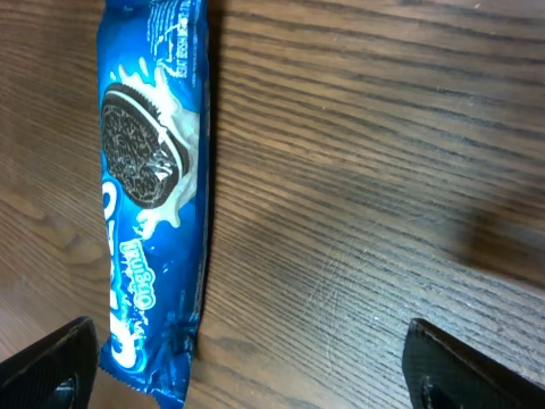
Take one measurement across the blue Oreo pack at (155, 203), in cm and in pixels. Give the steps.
True size ≈ 4.5 cm
Opposite edges: (103, 203), (207, 203)
Size in pixels = 207 - 103 = 104 px
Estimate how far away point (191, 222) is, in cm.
15.3
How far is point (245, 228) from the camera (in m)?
0.157
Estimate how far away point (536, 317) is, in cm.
10.3
